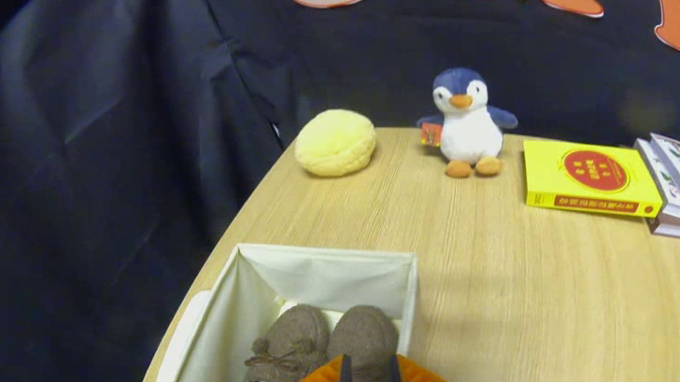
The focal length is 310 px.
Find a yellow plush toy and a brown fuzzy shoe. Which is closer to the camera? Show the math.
Yellow plush toy: at (338, 138), depth ≈ 55.1 cm
Brown fuzzy shoe: at (362, 339), depth ≈ 29.7 cm
Comparison: 29.7 < 55.1
Answer: brown fuzzy shoe
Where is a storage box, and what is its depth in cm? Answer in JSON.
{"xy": [276, 276], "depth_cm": 32.9}
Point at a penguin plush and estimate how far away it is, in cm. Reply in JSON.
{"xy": [471, 136], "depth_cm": 51.2}
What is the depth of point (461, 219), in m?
0.492
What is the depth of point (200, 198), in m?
0.916
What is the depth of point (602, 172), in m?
0.430
